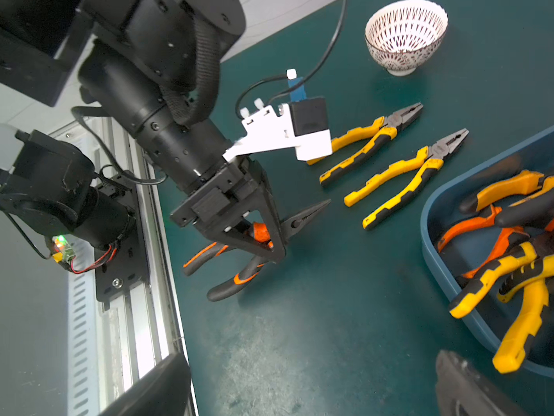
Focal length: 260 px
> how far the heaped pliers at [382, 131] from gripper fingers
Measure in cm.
34.3 centimetres
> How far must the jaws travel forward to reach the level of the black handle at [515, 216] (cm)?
16.0 centimetres
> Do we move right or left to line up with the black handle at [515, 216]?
right
